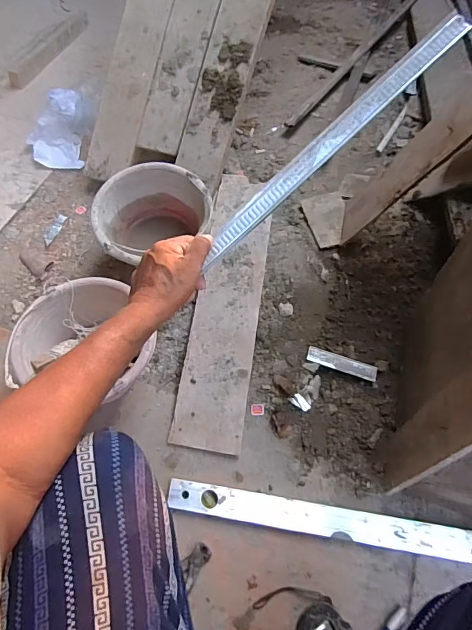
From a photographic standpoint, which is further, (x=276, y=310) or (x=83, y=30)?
(x=83, y=30)

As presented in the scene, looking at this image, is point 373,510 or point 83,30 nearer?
point 373,510

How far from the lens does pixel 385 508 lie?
766 mm

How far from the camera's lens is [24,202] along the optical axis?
1042mm

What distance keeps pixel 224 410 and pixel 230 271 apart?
0.965 ft

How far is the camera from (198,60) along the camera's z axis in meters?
0.963

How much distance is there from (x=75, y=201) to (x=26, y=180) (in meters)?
0.161

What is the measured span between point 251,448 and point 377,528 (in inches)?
9.43

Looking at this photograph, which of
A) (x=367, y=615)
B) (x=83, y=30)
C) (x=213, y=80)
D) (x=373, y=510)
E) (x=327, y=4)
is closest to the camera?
(x=367, y=615)

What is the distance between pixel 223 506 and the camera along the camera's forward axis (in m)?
0.740

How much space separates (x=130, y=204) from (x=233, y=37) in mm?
463

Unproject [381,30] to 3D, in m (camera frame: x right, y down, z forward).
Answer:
(0.507, -1.005, 1.475)

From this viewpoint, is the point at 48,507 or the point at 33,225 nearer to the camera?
the point at 48,507

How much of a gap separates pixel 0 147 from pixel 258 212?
992 mm

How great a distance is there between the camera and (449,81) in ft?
3.834

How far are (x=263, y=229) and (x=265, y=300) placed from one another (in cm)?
16.9

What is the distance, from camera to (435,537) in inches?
28.92

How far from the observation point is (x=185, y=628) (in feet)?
1.406

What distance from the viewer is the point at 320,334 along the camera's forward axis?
0.894m

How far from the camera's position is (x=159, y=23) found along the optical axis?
95.7 cm

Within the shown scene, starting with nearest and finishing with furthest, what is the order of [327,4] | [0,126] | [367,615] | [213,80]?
[367,615], [213,80], [0,126], [327,4]

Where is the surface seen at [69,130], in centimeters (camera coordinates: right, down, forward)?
(-48.0, -53.2, 113.4)

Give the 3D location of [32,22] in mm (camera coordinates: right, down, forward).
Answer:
(-797, -1143, 1501)
